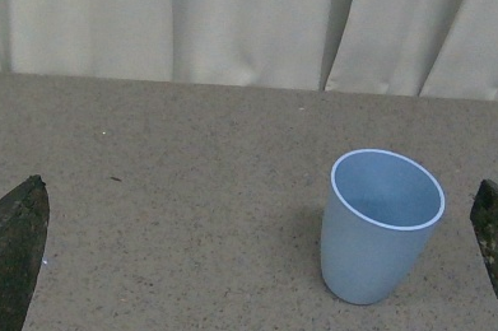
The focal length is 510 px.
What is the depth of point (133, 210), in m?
0.466
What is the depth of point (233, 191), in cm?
49.5
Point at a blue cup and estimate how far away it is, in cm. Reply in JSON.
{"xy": [386, 201], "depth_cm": 40.1}
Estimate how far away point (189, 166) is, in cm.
52.2
